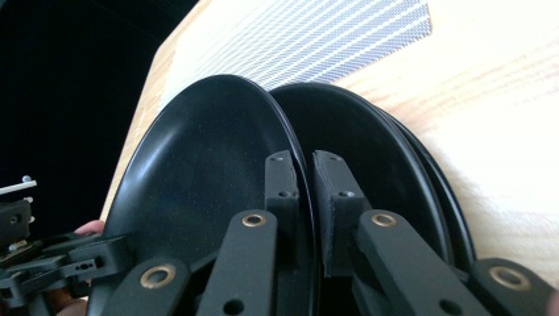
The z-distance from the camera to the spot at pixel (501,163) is 0.116 m.
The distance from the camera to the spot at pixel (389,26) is 0.182 m.
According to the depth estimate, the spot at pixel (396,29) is 0.178 m from the camera.
